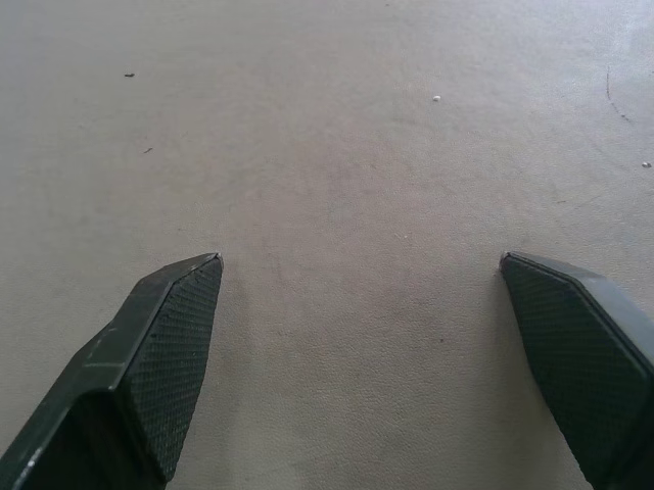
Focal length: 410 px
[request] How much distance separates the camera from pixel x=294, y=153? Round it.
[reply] 13 cm
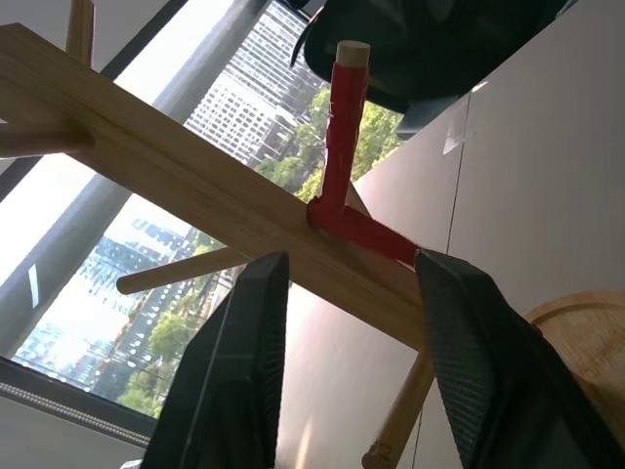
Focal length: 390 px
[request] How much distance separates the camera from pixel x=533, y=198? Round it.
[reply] 31 cm
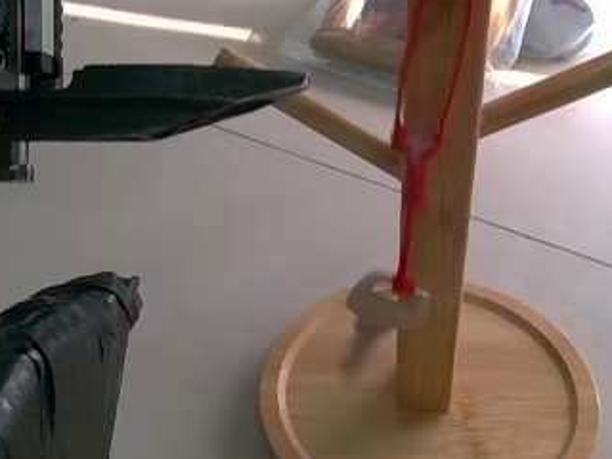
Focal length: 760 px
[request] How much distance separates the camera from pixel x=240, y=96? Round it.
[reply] 18 cm
